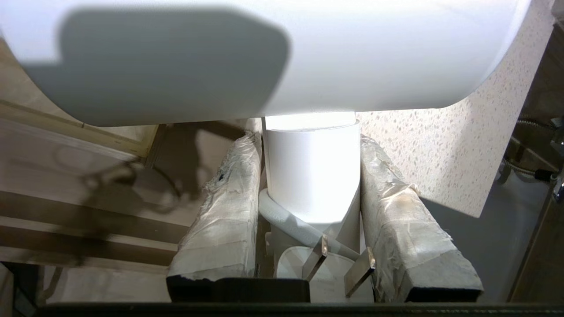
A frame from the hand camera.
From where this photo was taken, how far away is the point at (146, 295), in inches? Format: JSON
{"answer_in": 29.6}
